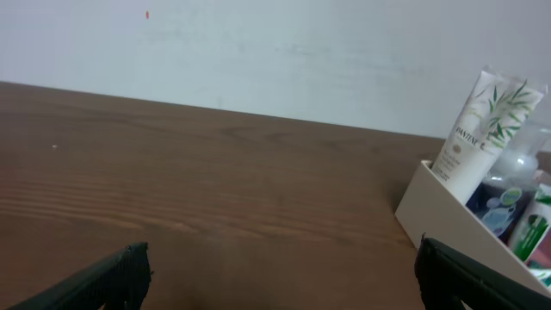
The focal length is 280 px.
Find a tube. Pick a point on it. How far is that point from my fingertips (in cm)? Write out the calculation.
Where the fingertips would meet: at (274, 254), depth ~ 9.5 cm
Tube: at (504, 98), depth ~ 26.4 cm
Forward = object depth - fingertip depth = 26.4 - 9.5 = 16.9 cm
Right of the fingertips ~ 21.7 cm
Down from the fingertips ~ -8.8 cm
Total distance = sqrt(forward**2 + right**2 + down**2) = sqrt(16.9**2 + 21.7**2 + (-8.8)**2) = 28.9 cm
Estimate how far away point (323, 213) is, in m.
0.370
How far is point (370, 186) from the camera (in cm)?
44.5
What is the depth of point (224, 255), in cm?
29.0
